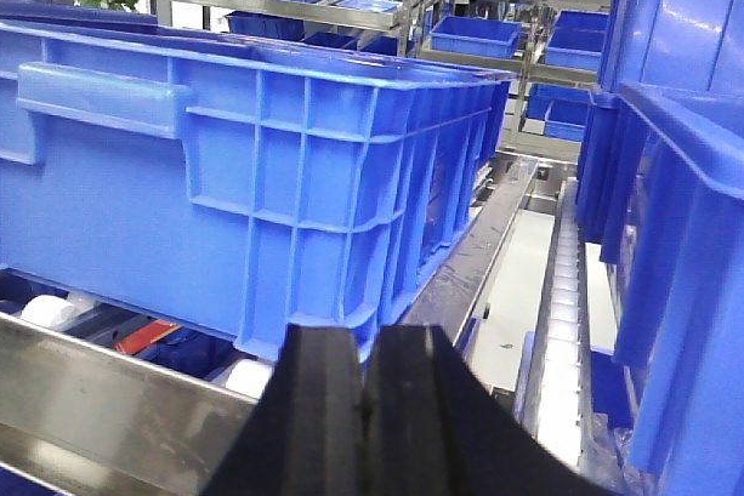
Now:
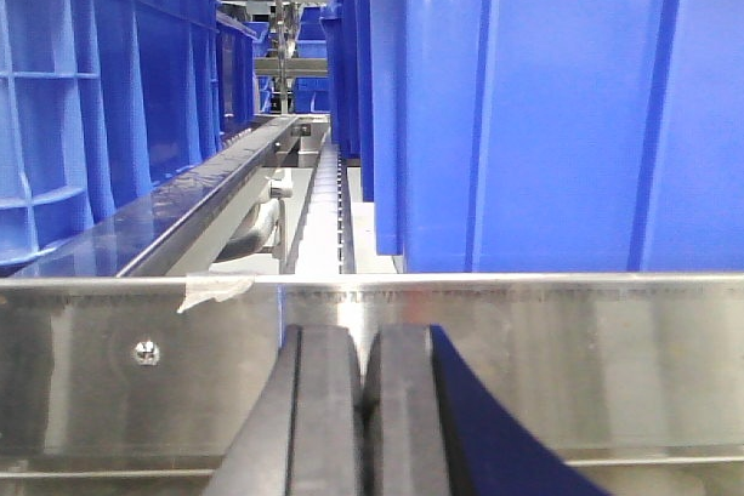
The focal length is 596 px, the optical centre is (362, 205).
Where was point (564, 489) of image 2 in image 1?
on the gripper
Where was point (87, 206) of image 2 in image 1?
[374, 319]
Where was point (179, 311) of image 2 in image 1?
hidden
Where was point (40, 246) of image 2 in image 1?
hidden
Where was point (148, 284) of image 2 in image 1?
hidden
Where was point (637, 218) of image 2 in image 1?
out of view
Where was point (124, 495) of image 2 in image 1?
out of view
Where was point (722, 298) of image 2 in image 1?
out of view
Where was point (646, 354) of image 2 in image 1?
out of view
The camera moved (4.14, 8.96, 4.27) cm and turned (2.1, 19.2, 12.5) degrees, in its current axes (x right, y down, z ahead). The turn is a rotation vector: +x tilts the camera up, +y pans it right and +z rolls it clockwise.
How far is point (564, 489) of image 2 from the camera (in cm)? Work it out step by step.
Match in image 1: it moves with the camera, so can't triangulate
Estimated depth ~ 6.7 cm
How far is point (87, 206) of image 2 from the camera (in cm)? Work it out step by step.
Match in image 1: (374, 319)
Lens distortion: small
Corrected for the turn = (374, 319) rotated by (-2.1, -19.2, -12.5) degrees = (198, 364)
Shift in y = 364 - 206 = 158 px
Pixels from centre = 364 - 205 = 159 px
Depth = (focal length * move down - pixels from centre * move ahead) / shift = (596 * 8.96 - 159 * 4.27) / 158 = (5340.16 - 678.93) / 158 = 4661.23 / 158 = 29.5 cm
